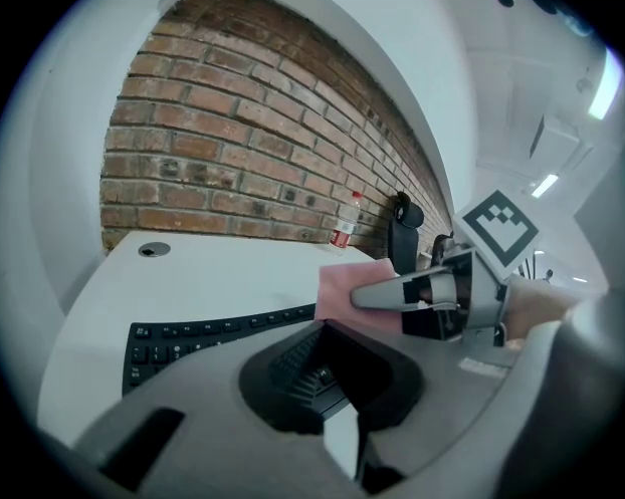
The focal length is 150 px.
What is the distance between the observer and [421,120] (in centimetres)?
44.9

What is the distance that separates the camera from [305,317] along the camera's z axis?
0.184 m

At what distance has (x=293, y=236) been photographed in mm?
519

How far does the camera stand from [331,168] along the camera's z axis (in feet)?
1.566

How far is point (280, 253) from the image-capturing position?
0.404m

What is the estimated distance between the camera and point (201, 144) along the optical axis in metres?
0.261

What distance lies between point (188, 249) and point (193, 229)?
0.292 feet

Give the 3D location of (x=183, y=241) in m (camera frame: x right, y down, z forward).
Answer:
(-0.298, -0.018, 0.293)

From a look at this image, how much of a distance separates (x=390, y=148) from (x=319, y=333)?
815mm

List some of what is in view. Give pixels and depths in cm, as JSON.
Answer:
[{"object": "keyboard", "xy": [196, 339], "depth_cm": 10.9}, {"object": "cloth", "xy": [346, 284], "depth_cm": 17.4}]

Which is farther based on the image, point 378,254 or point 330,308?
point 378,254

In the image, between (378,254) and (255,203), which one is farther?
(378,254)

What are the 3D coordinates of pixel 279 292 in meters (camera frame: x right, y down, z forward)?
(-0.058, 0.076, 0.261)

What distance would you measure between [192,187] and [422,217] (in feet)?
3.536

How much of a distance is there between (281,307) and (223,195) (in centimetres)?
31.1

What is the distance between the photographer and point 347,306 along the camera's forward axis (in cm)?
16.7

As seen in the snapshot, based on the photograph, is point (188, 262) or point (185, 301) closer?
point (185, 301)

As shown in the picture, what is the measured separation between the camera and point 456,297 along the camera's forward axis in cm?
9.2
